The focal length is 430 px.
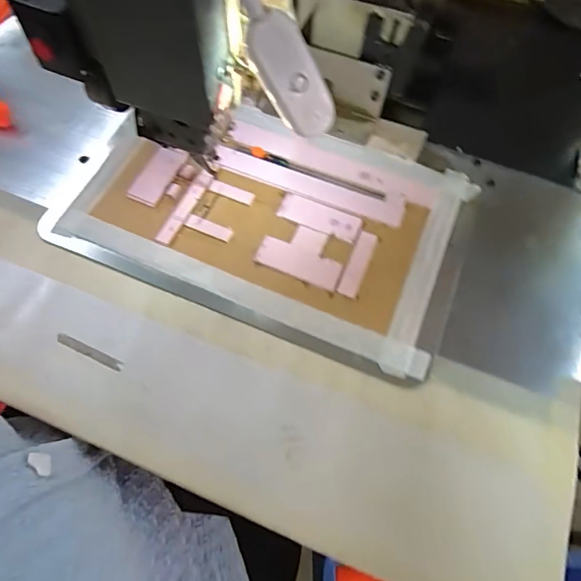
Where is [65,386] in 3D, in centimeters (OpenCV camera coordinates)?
(-18.1, 7.7, 34.2)

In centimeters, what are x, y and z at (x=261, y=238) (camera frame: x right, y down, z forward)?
(-2.8, -4.9, 40.7)

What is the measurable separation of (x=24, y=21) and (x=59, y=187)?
17.9 cm

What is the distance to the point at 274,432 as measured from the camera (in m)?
0.331

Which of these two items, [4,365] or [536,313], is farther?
[536,313]

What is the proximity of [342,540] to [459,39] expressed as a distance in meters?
0.625

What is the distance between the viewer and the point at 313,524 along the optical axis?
1.004ft

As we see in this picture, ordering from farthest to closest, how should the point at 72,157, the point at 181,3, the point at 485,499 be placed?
the point at 72,157 > the point at 485,499 > the point at 181,3

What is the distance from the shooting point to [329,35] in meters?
0.423

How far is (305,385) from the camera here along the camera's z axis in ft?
1.153

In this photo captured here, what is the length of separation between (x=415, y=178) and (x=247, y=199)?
0.177 m

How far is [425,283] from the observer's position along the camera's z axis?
390mm

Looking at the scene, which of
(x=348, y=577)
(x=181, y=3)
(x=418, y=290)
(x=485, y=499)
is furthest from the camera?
(x=348, y=577)

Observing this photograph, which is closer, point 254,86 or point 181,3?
point 181,3

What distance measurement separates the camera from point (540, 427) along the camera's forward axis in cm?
34.0

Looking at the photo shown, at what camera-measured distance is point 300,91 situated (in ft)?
0.856

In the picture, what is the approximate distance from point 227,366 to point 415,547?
7.60 inches

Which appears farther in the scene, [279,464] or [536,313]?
[536,313]

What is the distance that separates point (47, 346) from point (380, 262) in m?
0.301

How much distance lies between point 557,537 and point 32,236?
1.639 feet

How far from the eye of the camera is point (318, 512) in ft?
1.016

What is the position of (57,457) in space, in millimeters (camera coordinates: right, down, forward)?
(-157, 112, 287)

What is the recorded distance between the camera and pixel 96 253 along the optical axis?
1.299 ft
